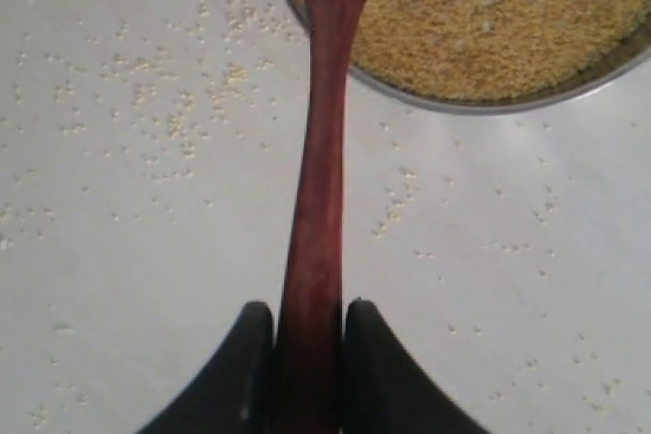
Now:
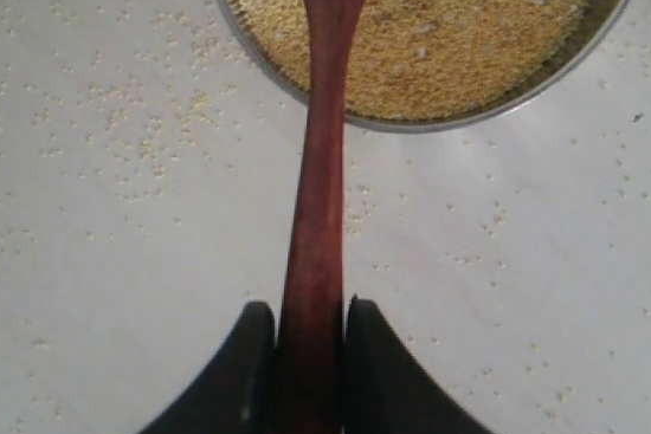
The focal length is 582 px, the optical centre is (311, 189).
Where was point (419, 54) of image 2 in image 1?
[483, 29]
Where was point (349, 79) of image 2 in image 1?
[406, 56]
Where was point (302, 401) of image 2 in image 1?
moved
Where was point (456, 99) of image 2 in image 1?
[524, 79]
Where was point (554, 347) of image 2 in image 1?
[604, 339]
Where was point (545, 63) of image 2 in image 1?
[623, 40]
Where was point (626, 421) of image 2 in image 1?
out of view
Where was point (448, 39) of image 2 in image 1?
[514, 13]
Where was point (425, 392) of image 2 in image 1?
on the gripper
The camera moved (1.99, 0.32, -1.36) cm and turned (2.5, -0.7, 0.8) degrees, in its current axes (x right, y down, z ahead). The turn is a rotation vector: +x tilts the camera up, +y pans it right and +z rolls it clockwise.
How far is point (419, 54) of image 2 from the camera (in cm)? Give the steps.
Same point in image 1: (483, 29)
Lens distortion: small
Without the rotation = (483, 29) rotated by (-2.5, 0.7, -0.8) degrees = (487, 53)
Shift in x = 487 - 419 = 68 px
Pixels from centre = 487 - 311 = 176 px
Depth = (focal length * move right - pixels from centre * move ahead) / shift = (582 * 1.99 - 176 * (-1.36)) / 68 = (1158.18 - (-239.36)) / 68 = 1397.54 / 68 = 20.6 cm
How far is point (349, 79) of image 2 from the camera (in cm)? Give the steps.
Same point in image 1: (406, 56)
Lens distortion: small
Without the rotation = (406, 56) rotated by (-2.5, 0.7, -0.8) degrees = (411, 81)
Shift in x = 411 - 349 = 62 px
Pixels from centre = 411 - 311 = 100 px
Depth = (focal length * move right - pixels from centre * move ahead) / shift = (582 * 1.99 - 100 * (-1.36)) / 62 = (1158.18 - (-136)) / 62 = 1294.18 / 62 = 20.9 cm
